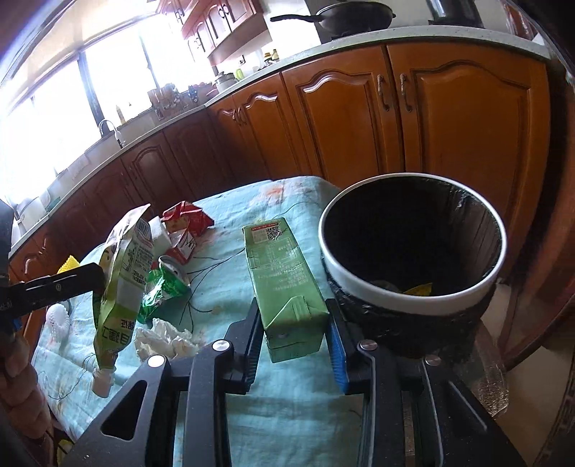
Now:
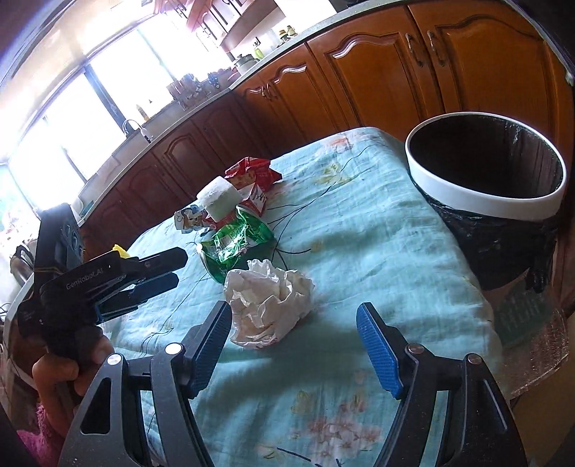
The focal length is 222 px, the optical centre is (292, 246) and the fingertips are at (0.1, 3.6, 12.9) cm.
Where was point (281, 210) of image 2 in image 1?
[203, 262]
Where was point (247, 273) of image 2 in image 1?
[147, 332]
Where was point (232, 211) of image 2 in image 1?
[160, 258]
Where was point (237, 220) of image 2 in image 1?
[159, 271]
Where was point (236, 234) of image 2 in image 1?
[157, 283]
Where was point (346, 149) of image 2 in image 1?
[276, 203]
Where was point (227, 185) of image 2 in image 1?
[160, 230]
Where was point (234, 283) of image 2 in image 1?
[138, 339]
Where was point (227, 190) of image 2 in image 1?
[159, 235]
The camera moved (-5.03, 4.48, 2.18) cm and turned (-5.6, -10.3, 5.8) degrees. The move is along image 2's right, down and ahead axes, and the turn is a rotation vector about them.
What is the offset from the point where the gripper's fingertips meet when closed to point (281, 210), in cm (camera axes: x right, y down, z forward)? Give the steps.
In image 1: (203, 262)
Lens distortion: small
Without the rotation = (203, 262) rotated by (5.6, 10.3, -5.8) degrees = (248, 246)
Parallax in y = 246 - 210 = 36 px
Pixels from centre = 246 - 246 = 0 px
Depth = (focal length × move down - pixels from centre × move ahead) / parallax = (222 × 4.48 - 0 × 2.18) / 36 = (994.56 - 0) / 36 = 994.56 / 36 = 27.6 cm
Right of the camera = (x - centre x) × depth / focal length = (281 - 292) × 27.6 / 222 = -1.4 cm
Down from the camera = (y - centre y) × depth / focal length = (210 - 246) × 27.6 / 222 = -4.5 cm
Offset = (right, down, depth) - fingertips = (-1.4, -4.5, 27.6) - (0.1, 3.6, 12.9) = (-1.5, -8.1, 14.7) cm
Between the fingers? no
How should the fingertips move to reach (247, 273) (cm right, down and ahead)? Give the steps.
In image 1: (147, 332)
Lens distortion: too large to triangulate
Depth by eye ≈ 14.0 cm
Right of the camera = (x - centre x) × depth / focal length = (247 - 292) × 14.0 / 222 = -2.8 cm
Down from the camera = (y - centre y) × depth / focal length = (273 - 246) × 14.0 / 222 = 1.7 cm
Offset = (right, down, depth) - fingertips = (-2.8, 1.7, 14.0) - (0.1, 3.6, 12.9) = (-2.9, -1.9, 1.1) cm
Between the fingers? no
